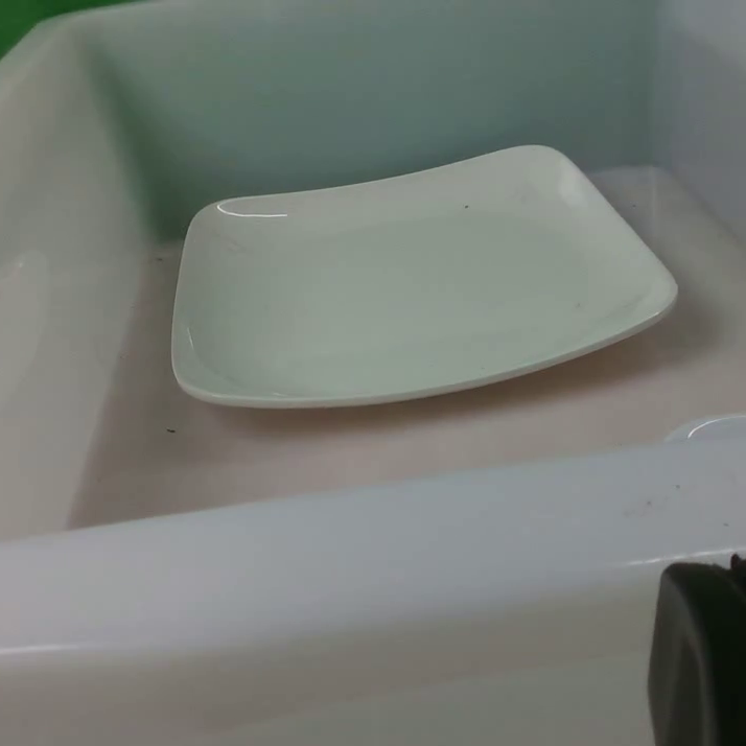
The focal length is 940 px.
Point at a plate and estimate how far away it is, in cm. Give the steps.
Pixel: (424, 283)
Edge pixels: (173, 326), (641, 241)
Apparent size = sqrt((641 - 173)^2 + (326 - 241)^2) = 476 px
Physical size: about 23.7 cm
Distance from the camera = focal length * physical size / apparent size = 940 * 23.7 / 476 = 46.8 cm
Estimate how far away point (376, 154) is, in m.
0.600
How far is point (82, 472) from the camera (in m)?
0.410
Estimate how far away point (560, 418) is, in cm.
39.7
